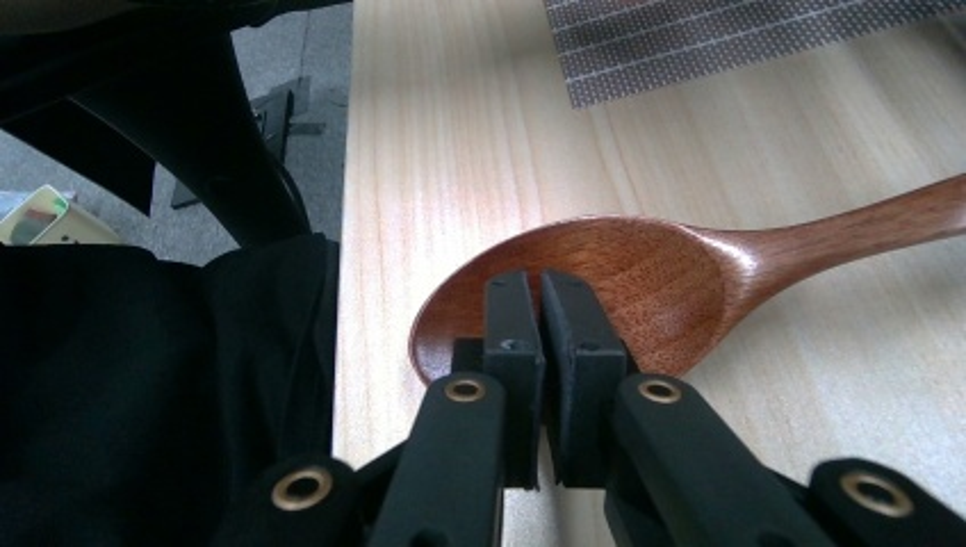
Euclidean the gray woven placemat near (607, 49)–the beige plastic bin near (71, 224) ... 1343 millimetres.
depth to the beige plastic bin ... 1099 millimetres.
